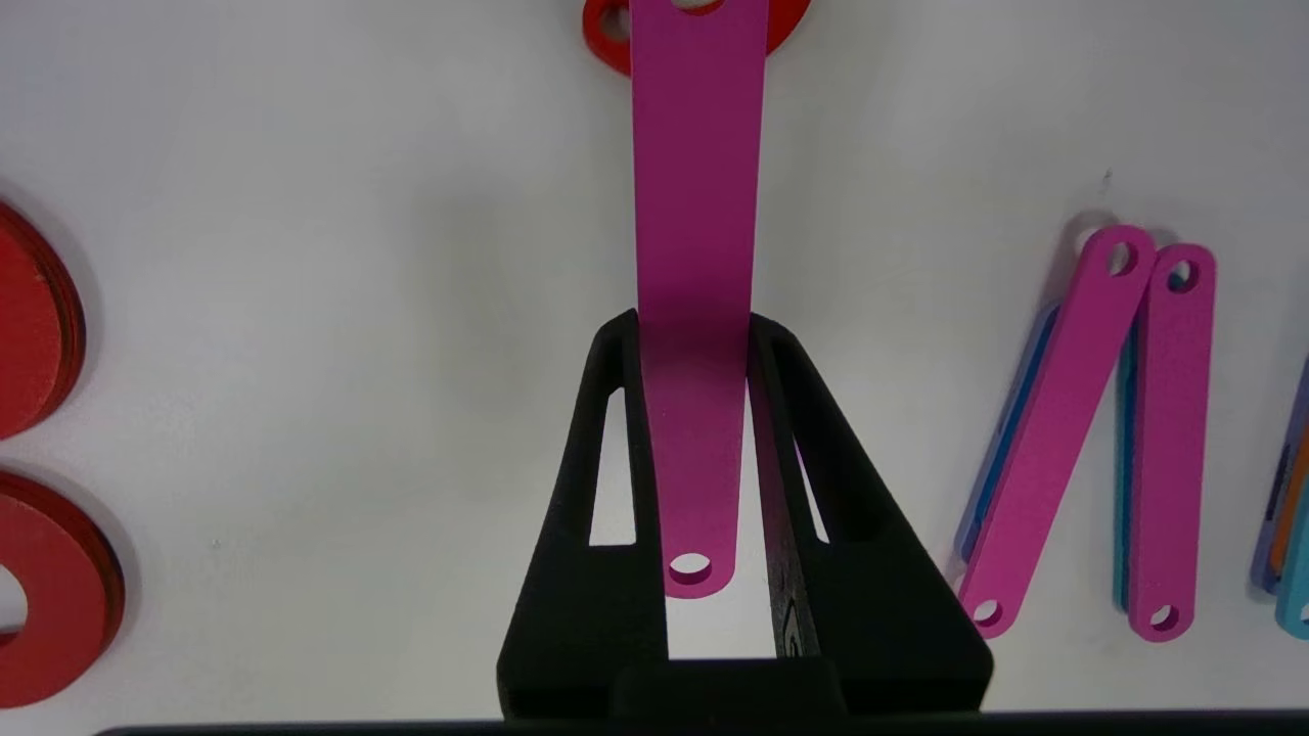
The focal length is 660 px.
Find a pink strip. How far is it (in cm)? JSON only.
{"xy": [697, 52], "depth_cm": 9.9}
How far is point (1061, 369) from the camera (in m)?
0.186
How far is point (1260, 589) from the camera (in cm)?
22.1
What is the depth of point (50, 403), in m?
0.173
